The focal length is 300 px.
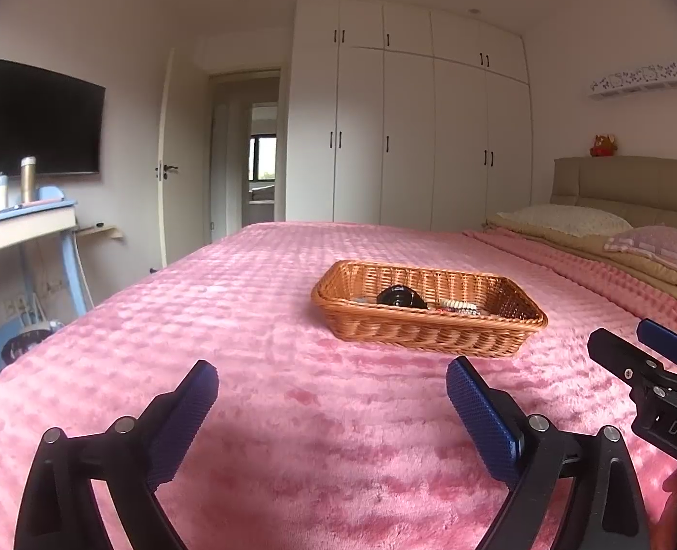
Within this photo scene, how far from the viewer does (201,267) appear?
2.076 ft

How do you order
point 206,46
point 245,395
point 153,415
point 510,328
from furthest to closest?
1. point 206,46
2. point 510,328
3. point 245,395
4. point 153,415

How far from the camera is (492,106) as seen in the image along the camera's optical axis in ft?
6.392

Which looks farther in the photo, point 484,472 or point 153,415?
point 484,472

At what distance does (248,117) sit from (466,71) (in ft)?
9.554

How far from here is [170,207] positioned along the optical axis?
209.2cm

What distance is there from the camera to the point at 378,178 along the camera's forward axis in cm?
212.5

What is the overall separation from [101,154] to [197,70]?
56.62 inches

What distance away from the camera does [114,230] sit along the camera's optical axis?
58.96 inches

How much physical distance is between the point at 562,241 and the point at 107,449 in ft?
4.482

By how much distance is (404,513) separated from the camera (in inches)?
5.23

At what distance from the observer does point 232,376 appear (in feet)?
0.860

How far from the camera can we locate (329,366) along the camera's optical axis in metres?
0.297

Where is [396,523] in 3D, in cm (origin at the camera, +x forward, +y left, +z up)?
(12.6, -3.5, -14.4)

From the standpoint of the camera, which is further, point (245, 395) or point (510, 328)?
point (510, 328)

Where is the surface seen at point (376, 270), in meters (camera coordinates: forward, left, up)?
(0.481, -0.061, 0.007)

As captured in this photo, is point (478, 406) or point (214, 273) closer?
point (478, 406)

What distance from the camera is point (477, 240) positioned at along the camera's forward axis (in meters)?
1.310

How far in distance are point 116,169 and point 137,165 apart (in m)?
0.221

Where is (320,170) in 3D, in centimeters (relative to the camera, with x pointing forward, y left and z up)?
(209.7, 12.7, 77.1)

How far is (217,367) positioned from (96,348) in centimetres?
17.5

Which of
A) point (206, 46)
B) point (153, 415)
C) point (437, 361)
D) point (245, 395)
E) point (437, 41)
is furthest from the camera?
point (206, 46)

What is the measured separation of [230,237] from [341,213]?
124.4cm
